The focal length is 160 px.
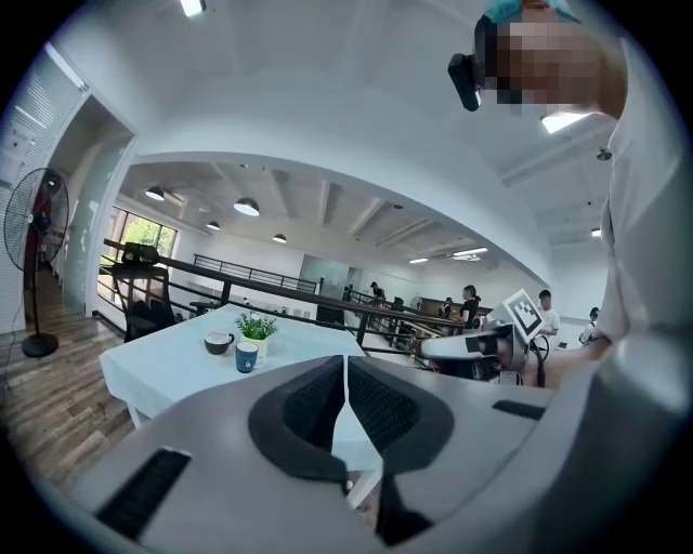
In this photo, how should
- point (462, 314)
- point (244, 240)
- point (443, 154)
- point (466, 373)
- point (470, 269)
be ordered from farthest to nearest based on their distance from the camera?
1. point (244, 240)
2. point (470, 269)
3. point (462, 314)
4. point (443, 154)
5. point (466, 373)

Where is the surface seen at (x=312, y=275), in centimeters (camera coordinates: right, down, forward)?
(-138.1, -8.3, 651.2)

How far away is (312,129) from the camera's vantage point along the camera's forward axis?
1.396m

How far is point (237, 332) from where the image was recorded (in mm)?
774

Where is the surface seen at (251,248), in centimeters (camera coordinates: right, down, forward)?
(-394.4, -121.5, 620.9)

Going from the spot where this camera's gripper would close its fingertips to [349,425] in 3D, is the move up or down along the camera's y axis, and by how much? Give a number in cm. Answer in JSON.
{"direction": "down", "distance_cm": 39.9}

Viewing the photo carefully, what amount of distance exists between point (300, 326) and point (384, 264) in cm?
573.9

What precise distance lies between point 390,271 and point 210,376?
6.582 metres

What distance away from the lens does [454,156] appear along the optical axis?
5.700 ft

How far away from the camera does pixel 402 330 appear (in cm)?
360.6

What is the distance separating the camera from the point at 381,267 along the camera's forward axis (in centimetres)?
653.2

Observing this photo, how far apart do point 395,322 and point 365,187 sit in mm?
2868

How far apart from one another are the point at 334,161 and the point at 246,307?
63.41 inches

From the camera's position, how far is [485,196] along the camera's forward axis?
1877mm

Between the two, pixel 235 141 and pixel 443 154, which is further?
pixel 443 154

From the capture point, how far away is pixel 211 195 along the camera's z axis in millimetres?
4401

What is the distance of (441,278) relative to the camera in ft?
19.747

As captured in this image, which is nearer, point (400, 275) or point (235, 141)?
point (235, 141)

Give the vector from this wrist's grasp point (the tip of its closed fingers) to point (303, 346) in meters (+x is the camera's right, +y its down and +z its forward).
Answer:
(-0.250, 0.339, 0.757)

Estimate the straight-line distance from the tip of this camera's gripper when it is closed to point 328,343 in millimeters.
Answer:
991

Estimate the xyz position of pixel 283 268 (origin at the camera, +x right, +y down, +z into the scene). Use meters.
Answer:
(-2.616, -0.353, 6.492)

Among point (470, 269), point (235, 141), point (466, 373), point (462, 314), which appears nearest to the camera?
point (466, 373)

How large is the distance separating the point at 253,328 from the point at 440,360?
2.208ft

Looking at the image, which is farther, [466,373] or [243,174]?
[243,174]

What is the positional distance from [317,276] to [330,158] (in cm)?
534.5

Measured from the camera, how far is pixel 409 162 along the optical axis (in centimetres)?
161.7

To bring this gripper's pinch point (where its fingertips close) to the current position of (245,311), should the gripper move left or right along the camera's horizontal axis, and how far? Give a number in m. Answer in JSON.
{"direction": "left", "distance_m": 0.814}
